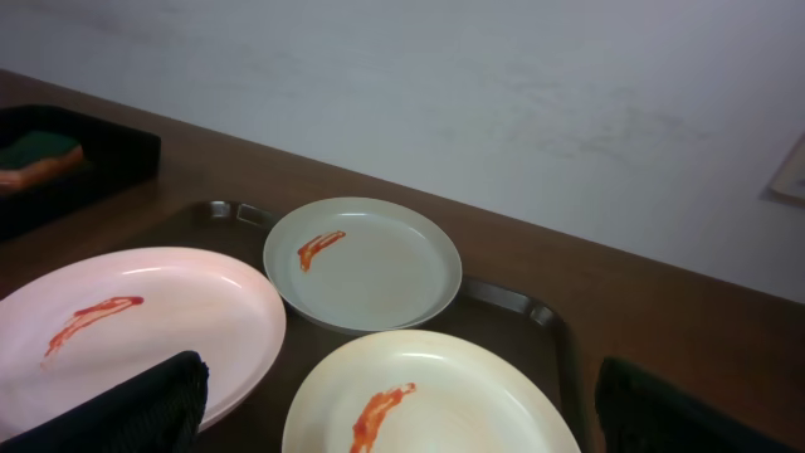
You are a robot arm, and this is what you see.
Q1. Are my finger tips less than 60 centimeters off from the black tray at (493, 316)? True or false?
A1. True.

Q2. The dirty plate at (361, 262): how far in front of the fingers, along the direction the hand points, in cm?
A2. The fingertips would draw even with the dirty plate at (361, 262) after a forward move of 29.2 centimeters.

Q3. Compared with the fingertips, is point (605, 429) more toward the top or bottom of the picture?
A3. Point (605, 429) is closer to the bottom edge than the fingertips.

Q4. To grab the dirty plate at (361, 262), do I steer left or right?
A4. Relative to the gripper, the dirty plate at (361, 262) is on the left.

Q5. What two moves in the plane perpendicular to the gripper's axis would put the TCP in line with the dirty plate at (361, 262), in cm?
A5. To center the dirty plate at (361, 262) on the tool axis, the gripper moves 4.0 centimeters to the left and 13.7 centimeters down.

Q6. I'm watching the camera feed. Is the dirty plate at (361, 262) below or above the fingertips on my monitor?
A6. In the image, the dirty plate at (361, 262) is above the fingertips.

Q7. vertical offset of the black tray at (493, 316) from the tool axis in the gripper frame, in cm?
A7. The gripper's vertical error to the black tray at (493, 316), expressed in its own frame, is 17.7 centimeters down.

